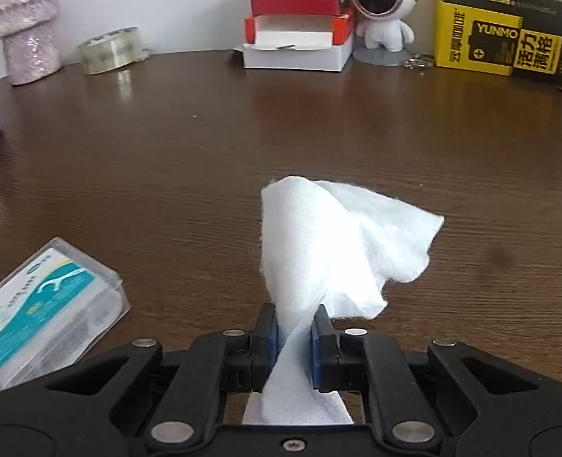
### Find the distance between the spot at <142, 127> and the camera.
36 cm, roughly.

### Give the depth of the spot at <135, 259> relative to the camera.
Approximately 22 cm.

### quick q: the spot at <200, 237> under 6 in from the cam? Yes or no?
No

